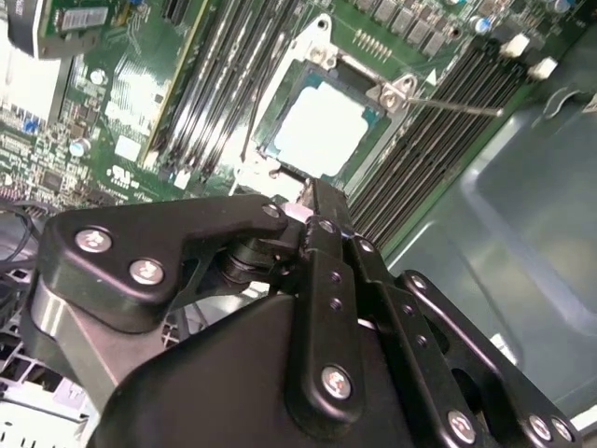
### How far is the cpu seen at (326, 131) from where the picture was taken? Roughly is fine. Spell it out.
Twenty-one centimetres.

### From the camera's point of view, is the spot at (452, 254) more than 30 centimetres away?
Nope.

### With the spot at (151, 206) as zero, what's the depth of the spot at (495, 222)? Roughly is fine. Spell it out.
Eleven centimetres.

